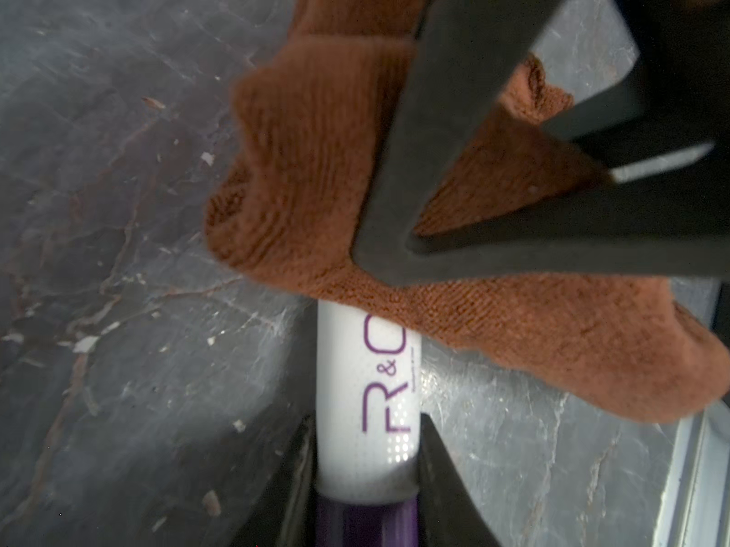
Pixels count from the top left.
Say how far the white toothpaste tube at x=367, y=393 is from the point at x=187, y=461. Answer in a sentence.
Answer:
My estimate is 5.6 centimeters.
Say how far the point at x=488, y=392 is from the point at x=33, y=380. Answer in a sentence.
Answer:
My estimate is 14.6 centimeters.
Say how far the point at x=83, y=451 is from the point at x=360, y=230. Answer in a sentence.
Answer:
My estimate is 9.1 centimeters.
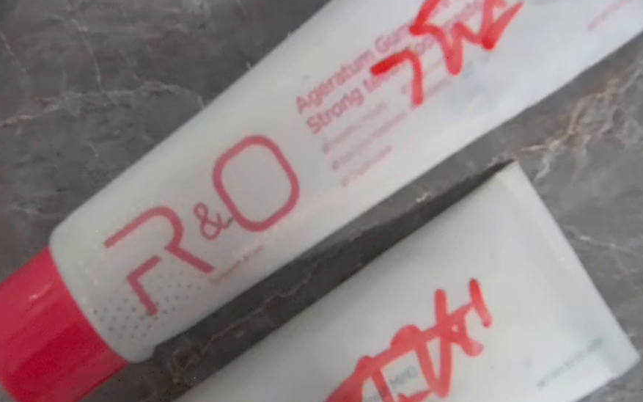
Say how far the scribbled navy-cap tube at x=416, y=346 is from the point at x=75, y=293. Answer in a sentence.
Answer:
My estimate is 7.1 centimeters.
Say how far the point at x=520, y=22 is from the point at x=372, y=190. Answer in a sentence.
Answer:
My estimate is 4.3 centimeters.
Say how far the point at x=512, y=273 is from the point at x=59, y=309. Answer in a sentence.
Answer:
My estimate is 9.8 centimeters.
